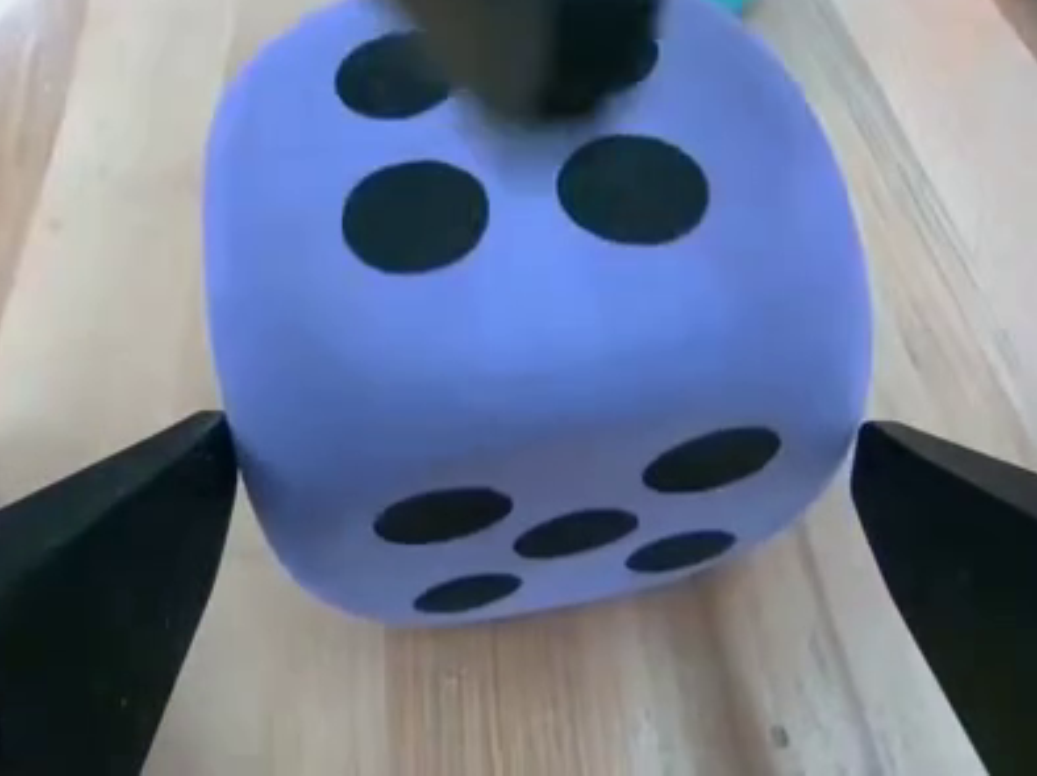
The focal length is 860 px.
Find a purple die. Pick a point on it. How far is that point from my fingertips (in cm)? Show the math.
Where the fingertips would meet: at (551, 451), depth ≈ 10.9 cm
Purple die: at (540, 319), depth ≈ 9.8 cm
Forward = object depth - fingertip depth = 9.8 - 10.9 = -1.1 cm
Right of the fingertips ≈ -0.2 cm
Down from the fingertips ≈ -1.7 cm
Total distance = √(forward² + right² + down²) = √((-1.1)² + (-0.2)² + (-1.7)²) = 2.0 cm
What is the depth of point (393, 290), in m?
0.098
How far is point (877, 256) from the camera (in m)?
0.191
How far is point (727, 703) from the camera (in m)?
0.139
